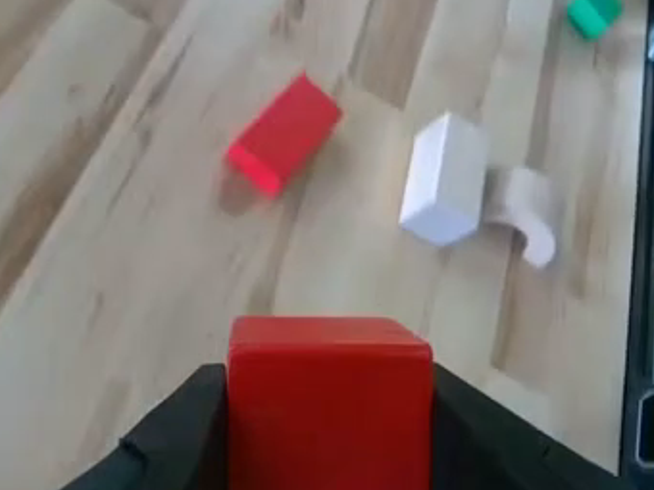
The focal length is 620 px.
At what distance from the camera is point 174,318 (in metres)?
0.25

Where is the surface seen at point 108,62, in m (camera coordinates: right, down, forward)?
(-0.101, -0.084, 0.285)

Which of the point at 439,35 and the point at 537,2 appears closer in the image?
the point at 439,35

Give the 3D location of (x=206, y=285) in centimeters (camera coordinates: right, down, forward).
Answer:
(-5.3, 1.8, 26.7)

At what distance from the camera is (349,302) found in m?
0.30

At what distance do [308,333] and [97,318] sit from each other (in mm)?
165

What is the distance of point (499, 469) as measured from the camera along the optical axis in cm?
7.1

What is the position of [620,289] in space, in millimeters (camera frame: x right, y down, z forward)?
(178, 28, 400)

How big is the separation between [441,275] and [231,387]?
0.836 ft

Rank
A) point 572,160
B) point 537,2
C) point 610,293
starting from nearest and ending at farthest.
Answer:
point 610,293, point 572,160, point 537,2

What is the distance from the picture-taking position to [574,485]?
0.223 feet

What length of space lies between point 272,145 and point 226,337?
0.09 metres

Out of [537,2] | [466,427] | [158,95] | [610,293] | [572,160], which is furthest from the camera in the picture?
[537,2]

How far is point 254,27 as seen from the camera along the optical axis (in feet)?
1.10

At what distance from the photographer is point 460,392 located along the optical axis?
95 mm

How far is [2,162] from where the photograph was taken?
0.24 m

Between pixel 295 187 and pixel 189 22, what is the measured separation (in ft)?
0.33

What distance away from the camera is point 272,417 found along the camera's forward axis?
0.296 ft

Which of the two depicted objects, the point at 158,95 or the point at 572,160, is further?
the point at 572,160

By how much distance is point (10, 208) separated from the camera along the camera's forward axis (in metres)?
0.24

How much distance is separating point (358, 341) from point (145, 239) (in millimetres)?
186

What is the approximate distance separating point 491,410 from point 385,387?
0.01 m

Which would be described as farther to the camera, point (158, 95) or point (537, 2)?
point (537, 2)
